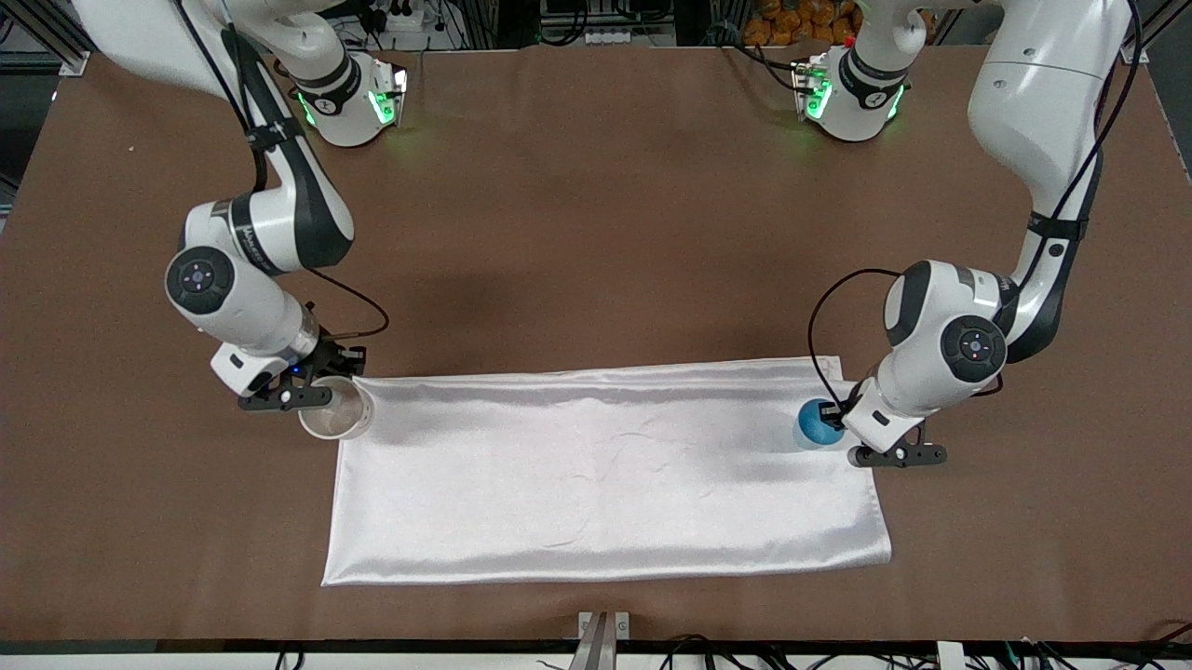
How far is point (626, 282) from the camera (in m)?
1.15
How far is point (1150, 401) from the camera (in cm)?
105.8
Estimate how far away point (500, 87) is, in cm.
131.8
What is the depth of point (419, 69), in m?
1.34
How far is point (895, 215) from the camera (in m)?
1.19
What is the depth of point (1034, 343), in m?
0.69
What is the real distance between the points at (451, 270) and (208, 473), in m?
0.55
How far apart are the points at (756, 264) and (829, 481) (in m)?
0.41
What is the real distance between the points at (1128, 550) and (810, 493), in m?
0.50
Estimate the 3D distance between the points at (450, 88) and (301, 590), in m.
1.01
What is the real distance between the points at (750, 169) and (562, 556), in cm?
81.7
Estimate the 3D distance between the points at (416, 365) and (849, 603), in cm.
82.4
